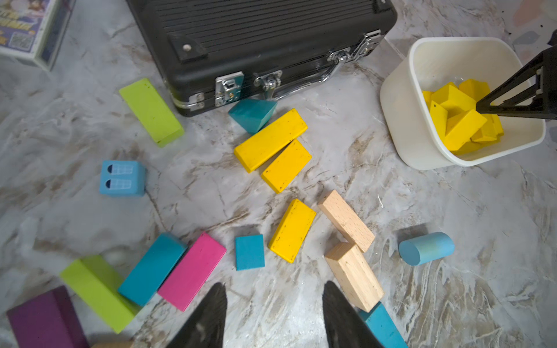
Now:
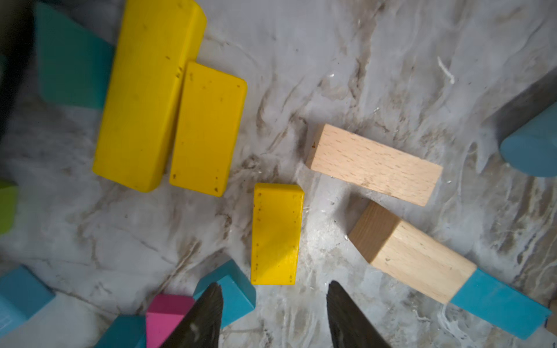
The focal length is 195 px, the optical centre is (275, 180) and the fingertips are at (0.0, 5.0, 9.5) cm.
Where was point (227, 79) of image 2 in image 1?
[306, 152]
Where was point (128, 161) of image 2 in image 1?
[253, 154]
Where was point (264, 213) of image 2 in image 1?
[295, 212]
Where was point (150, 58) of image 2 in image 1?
[284, 130]
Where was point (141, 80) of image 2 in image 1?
[277, 133]
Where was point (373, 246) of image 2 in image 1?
[340, 254]
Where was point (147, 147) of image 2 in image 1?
[263, 154]
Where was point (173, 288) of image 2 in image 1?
[215, 233]
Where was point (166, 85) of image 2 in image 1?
[284, 140]
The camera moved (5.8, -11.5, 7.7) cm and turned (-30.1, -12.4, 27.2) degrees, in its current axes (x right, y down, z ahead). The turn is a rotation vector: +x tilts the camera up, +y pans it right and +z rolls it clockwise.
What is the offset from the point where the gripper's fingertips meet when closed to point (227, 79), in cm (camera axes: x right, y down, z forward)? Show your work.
Match in image 1: (306, 152)
Lens distortion: small
Without the rotation = (306, 152) rotated by (30.1, 12.4, -27.2) degrees = (314, -5)
Shift in x = 314 − 227 = 87 px
Pixels from centre = 314 − 275 = 39 px
Depth = (focal length × move right − pixels from centre × move ahead) / shift = (195 × 5.8 − 39 × 7.7) / 87 = (1131 − 300.3) / 87 = 830.7 / 87 = 9.5 cm
Right of the camera ≈ -2.3 cm
Down from the camera ≈ -4.6 cm
Offset = (right, down, depth) − fingertips = (-2.3, -4.6, 9.5) − (0.0, 5.0, 9.5) = (-2.3, -9.6, 0.0) cm
Would the fingertips close on that exact spot? no
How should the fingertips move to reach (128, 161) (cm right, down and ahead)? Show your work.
Match in image 1: (253, 154)
Lens distortion: small
Without the rotation = (253, 154) rotated by (30.1, 12.4, -27.2) degrees = (255, 41)
Shift in x = 255 − 128 = 127 px
Pixels from centre = 255 − 275 = -20 px
Depth = (focal length × move right − pixels from centre × move ahead) / shift = (195 × 5.8 − (-20) × 7.7) / 127 = (1131 − (-154)) / 127 = 1285 / 127 = 10.1 cm
Right of the camera = (x − centre x) × depth / focal length = (128 − 275) × 10.1 / 195 = -7.6 cm
Down from the camera = (y − centre y) × depth / focal length = (161 − 180) × 10.1 / 195 = -1.0 cm
Offset = (right, down, depth) − fingertips = (-7.6, -1.0, 10.1) − (0.0, 5.0, 9.5) = (-7.6, -6.0, 0.6) cm
Would the fingertips close on that exact spot? no
